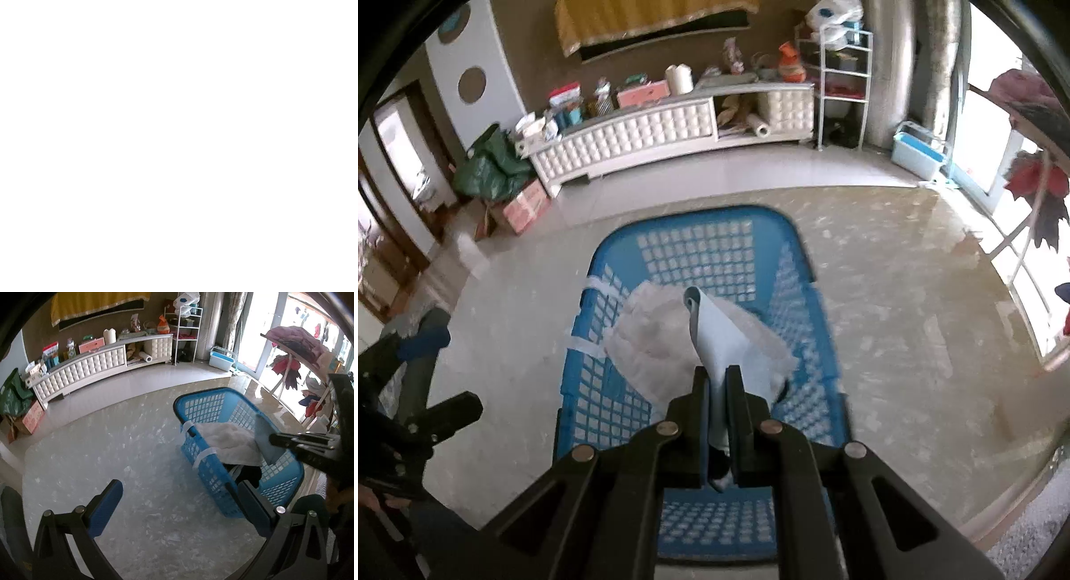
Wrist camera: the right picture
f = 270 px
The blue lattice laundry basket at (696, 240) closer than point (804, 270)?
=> No
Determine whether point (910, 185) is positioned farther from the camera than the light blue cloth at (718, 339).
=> Yes
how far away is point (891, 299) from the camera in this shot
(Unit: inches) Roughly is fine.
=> 12 in
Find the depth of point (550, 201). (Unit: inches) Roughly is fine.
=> 58 in
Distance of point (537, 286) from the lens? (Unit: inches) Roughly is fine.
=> 15 in
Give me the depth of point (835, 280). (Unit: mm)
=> 319 mm
